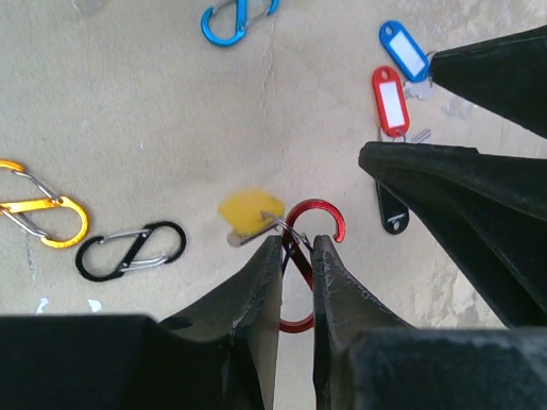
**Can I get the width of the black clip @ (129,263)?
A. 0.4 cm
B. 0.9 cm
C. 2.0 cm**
C

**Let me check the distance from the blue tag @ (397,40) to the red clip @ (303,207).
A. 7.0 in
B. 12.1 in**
A

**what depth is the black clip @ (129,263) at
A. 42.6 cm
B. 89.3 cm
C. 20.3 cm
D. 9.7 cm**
C

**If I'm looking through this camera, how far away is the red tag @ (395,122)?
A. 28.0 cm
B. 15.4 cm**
A

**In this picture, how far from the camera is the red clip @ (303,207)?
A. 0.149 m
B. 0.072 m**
A

